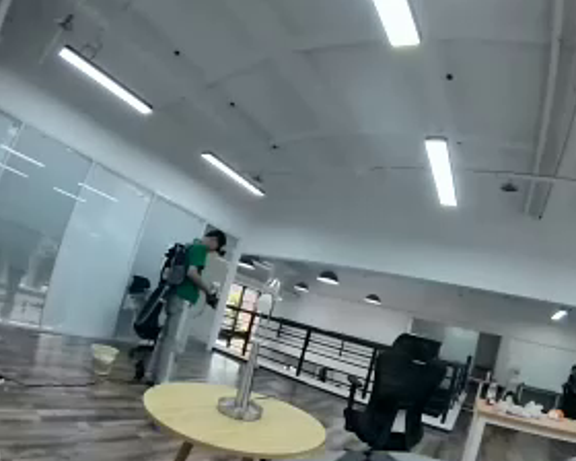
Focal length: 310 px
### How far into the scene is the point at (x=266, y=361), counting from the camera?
Looks like 5.92 meters.

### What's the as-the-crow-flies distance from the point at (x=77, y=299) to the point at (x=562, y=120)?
I get 6.49 meters.

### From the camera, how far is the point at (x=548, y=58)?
The point at (x=548, y=58) sits about 2.06 meters away.

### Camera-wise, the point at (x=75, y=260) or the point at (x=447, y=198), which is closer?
The point at (x=447, y=198), I think.

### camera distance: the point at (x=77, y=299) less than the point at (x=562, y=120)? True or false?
false

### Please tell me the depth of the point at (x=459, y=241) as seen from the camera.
It's roughly 4.23 meters from the lens.

